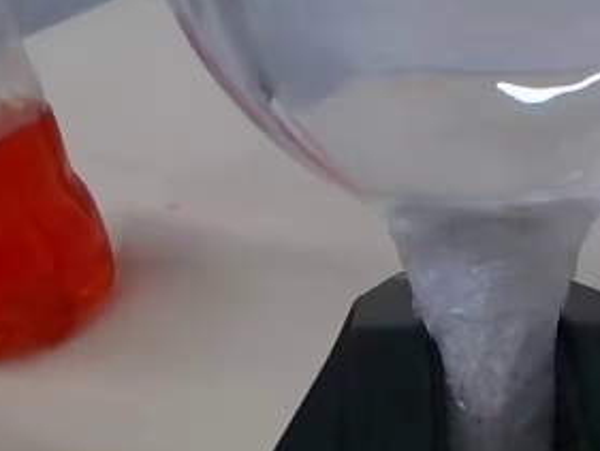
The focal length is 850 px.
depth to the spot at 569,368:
71mm
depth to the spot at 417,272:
75mm
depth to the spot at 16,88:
275mm
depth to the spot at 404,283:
82mm
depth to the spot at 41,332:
288mm
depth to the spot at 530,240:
73mm
